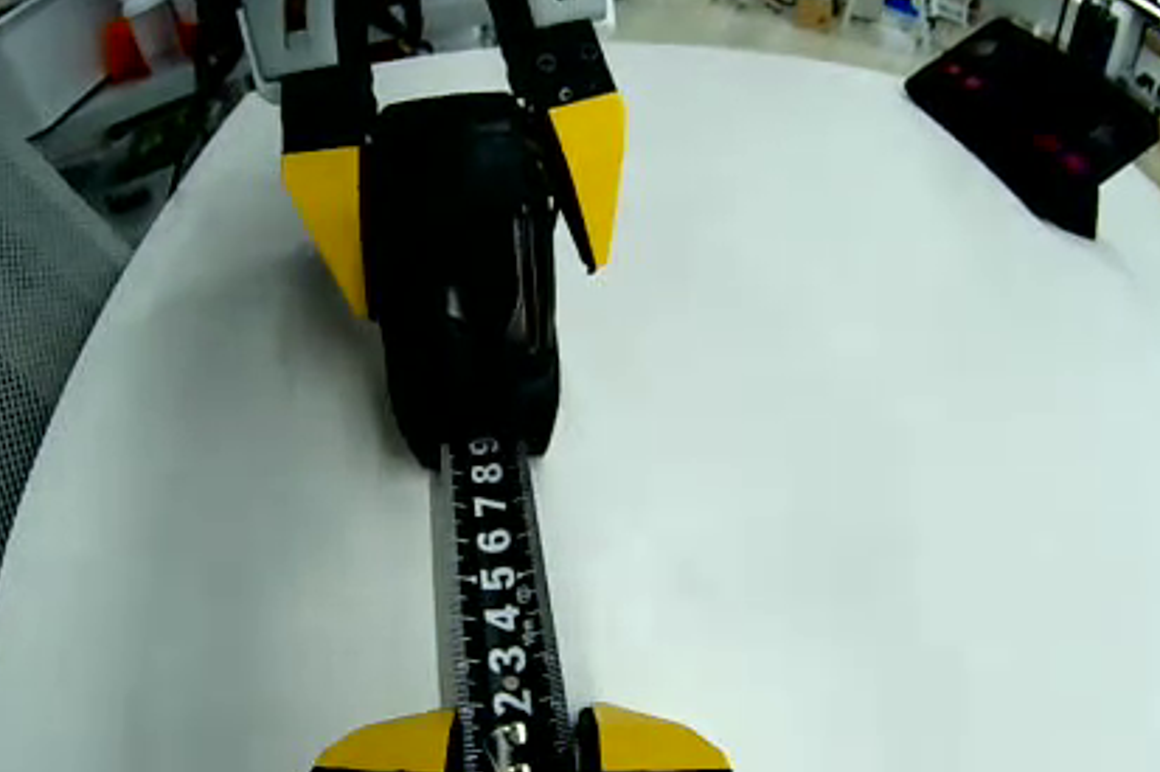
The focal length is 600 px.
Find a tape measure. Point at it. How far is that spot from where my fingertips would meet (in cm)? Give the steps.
Where the fingertips would meet: at (539, 688), depth ≈ 12.5 cm
Tape measure: at (512, 711), depth ≈ 11.1 cm
Ahead = object depth - fingertip depth = 11.1 - 12.5 = -1.4 cm
Right of the fingertips ≈ -0.6 cm
Down from the fingertips ≈ -0.2 cm
Distance = sqrt(ahead^2 + right^2 + down^2) = sqrt((-1.4)^2 + (-0.6)^2 + (-0.2)^2) = 1.5 cm
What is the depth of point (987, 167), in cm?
31.9
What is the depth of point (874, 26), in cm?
298.3
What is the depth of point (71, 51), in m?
0.678
